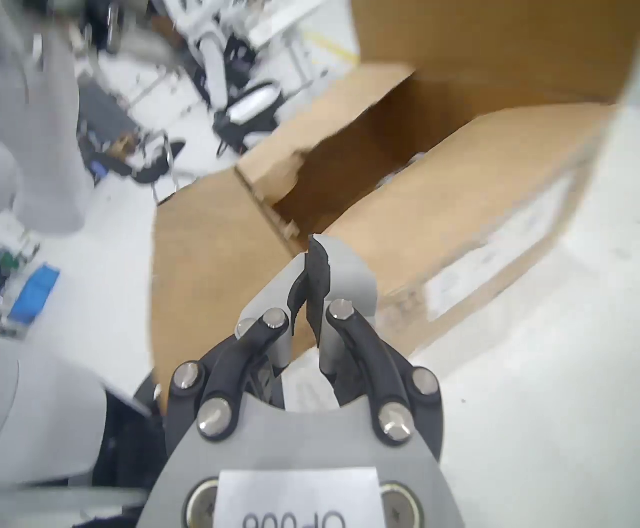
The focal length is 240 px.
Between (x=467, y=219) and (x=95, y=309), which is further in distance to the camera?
(x=95, y=309)

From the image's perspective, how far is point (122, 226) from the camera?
105.52 inches

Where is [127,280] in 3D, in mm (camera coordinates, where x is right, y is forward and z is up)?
(-1514, 2007, -185)

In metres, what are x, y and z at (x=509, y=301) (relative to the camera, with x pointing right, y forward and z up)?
(0.213, 0.238, -0.045)

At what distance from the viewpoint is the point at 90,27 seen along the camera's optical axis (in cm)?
12.9

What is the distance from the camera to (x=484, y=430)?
0.198 meters

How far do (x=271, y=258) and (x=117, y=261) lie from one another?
9.033 ft

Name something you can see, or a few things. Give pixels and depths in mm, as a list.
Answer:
- box wall (450, 209): 150 mm

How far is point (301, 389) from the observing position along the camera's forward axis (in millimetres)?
296

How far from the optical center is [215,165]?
2330mm

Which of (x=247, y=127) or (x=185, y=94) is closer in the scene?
(x=247, y=127)

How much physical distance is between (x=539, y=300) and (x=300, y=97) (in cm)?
269.2

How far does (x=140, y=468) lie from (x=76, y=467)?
0.192 metres

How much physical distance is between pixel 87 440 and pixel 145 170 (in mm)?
1834

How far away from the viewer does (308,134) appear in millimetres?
282

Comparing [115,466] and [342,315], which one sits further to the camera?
[115,466]

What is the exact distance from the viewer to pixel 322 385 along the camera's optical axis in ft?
0.943

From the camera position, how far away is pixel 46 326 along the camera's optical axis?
7.696ft
